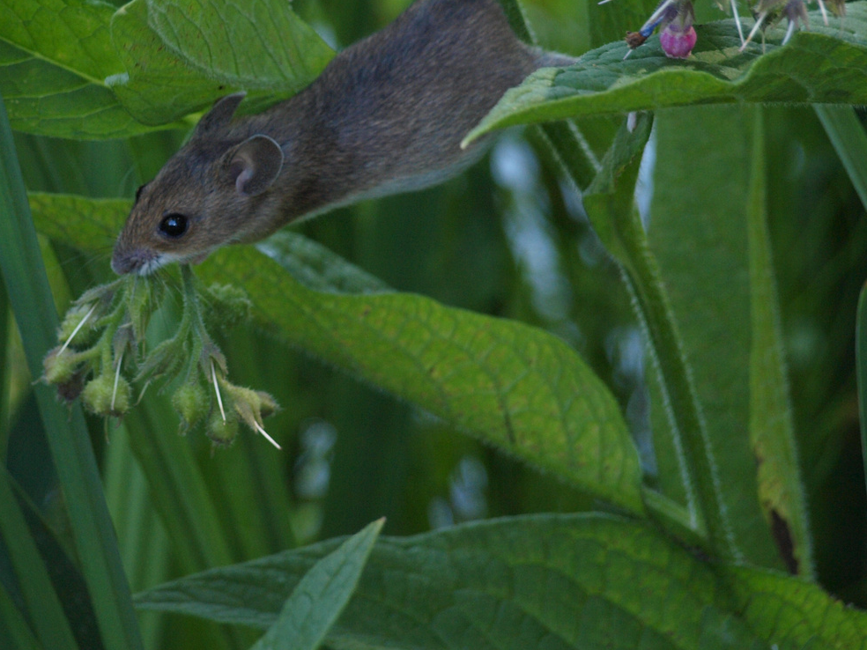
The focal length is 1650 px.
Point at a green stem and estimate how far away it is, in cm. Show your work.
Pixel: (657, 337)
Opposite edges: (569, 121), (733, 558)
Apparent span = √((733 − 569)² + (558 − 121)²) = 467 px
True span ≈ 8.8 cm
Distance from the camera = focal length × true span ÷ apparent span = 1650 × 8.8 ÷ 467 = 31.1 cm
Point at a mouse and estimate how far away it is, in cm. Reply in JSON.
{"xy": [343, 124], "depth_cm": 35.0}
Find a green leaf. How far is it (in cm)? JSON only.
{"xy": [399, 351], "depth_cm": 30.9}
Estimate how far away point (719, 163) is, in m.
0.38
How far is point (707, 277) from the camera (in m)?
0.37
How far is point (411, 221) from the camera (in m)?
0.41
